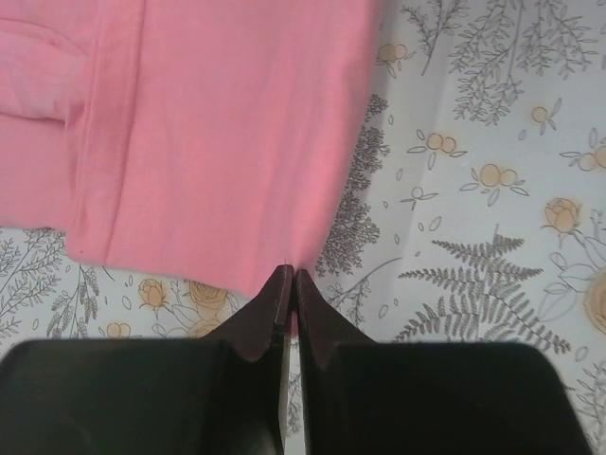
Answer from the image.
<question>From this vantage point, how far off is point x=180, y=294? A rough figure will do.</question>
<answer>Around 0.24 m.</answer>
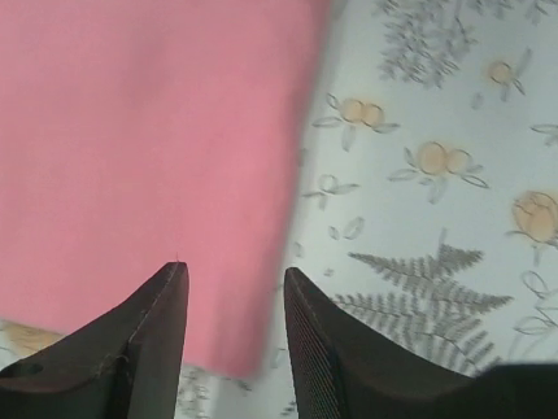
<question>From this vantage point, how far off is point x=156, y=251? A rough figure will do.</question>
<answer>Around 0.20 m.</answer>
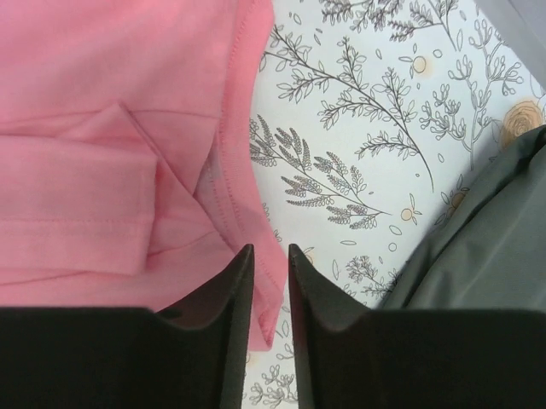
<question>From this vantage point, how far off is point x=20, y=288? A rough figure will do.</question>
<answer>Around 0.15 m.</answer>
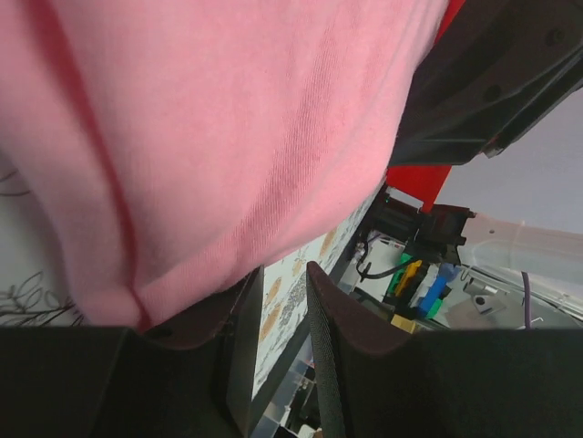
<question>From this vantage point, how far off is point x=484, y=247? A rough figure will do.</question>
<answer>Around 0.49 m.</answer>
